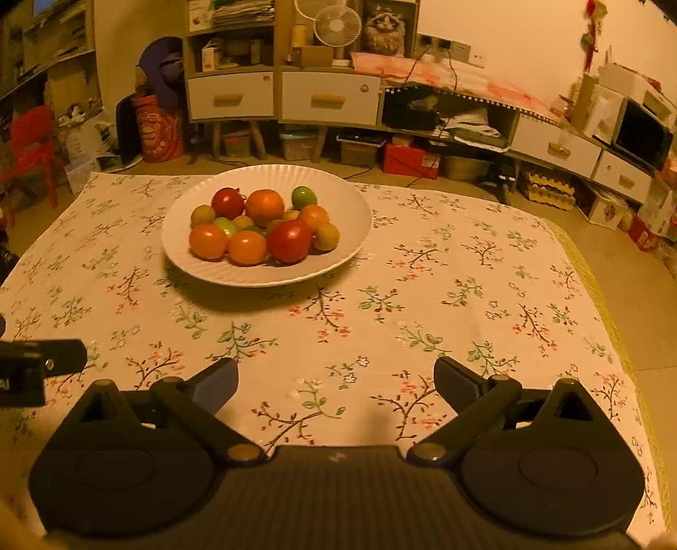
The distance between the lens and the surface at column 550, row 75 is 952 mm.
The distance from the camera to the surface at column 270, row 358 comes out to 228 mm.
The surface at column 225, row 236 appears at a camera distance of 263 mm.
Comparing the surface at column 200, row 461 with the surface at column 218, row 391, the nearer to the camera is the surface at column 200, row 461.
Measured from the camera, the surface at column 422, row 154 is 1128 mm away.
The surface at column 490, row 235 lies at roughly 360 mm from the camera.
The 3D distance between the surface at column 490, row 235 and the surface at column 225, row 236 comes to 310 mm.
